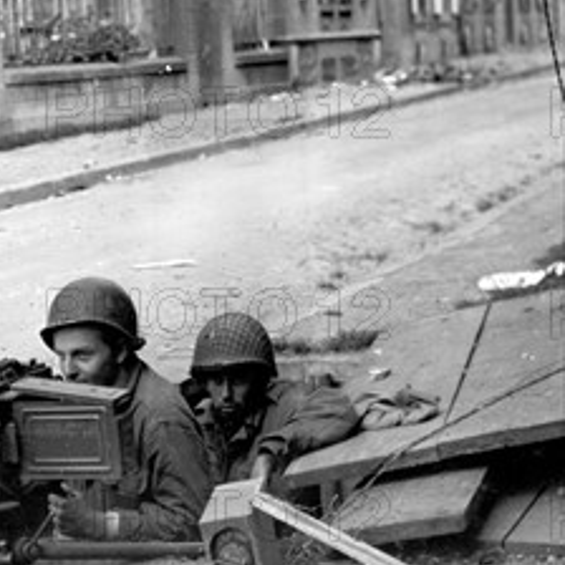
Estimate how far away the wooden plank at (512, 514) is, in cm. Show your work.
Endpoints: (527, 489), (484, 546)
Real size ~ 21.4 cm
Size in the image = sqrt((527 - 484)**2 + (546 - 489)**2) = 71 px
Focal length ~ 1810 px
Depth = focal length * real size / size in the image = 1810 * 21.4 / 71 = 545.5 cm
